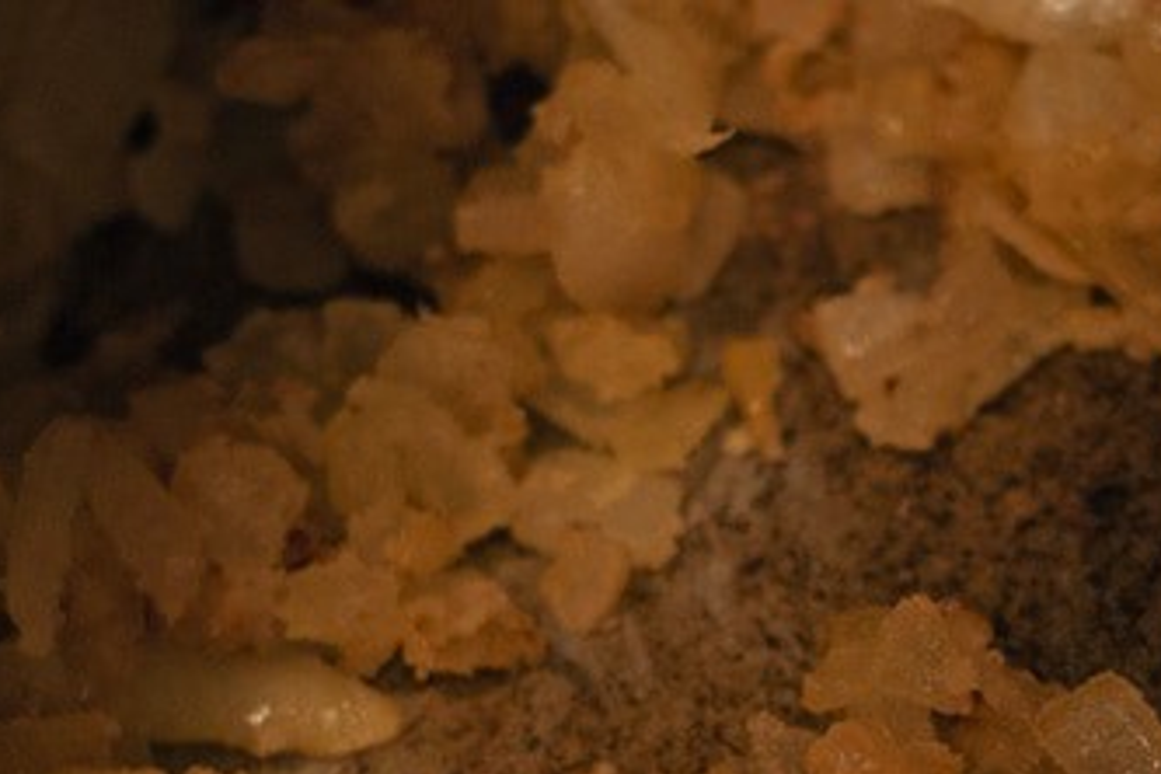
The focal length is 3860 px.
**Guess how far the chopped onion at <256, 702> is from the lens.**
200 mm

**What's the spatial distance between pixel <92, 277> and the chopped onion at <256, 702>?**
33 mm

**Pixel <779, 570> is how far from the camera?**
204 mm

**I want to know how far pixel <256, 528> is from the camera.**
201 mm

